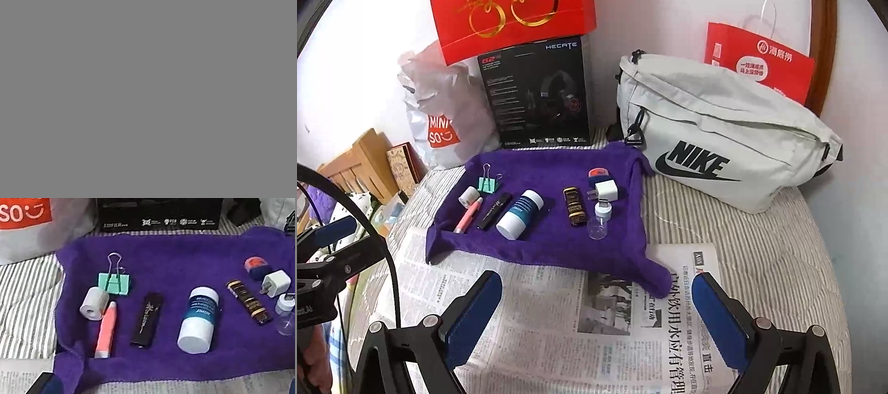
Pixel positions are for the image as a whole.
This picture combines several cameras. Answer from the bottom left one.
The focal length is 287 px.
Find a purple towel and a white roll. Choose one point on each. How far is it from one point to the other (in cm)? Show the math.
Purple towel: at (191, 252), depth: about 42.5 cm
White roll: at (94, 303), depth: about 32.9 cm
Offset across the image: about 14.1 cm
Depth offset = 42.5 - 32.9 = 9.6 cm
Distance = sqrt(offset across the image^2 + depth offset^2) = sqrt(14.1^2 + 9.6^2) = 17.1 cm
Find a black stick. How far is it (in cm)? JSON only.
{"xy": [148, 320], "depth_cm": 33.8}
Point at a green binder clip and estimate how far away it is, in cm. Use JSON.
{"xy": [114, 282], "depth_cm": 37.1}
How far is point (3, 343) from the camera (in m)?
0.315
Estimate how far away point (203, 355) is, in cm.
28.5
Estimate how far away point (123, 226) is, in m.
0.468
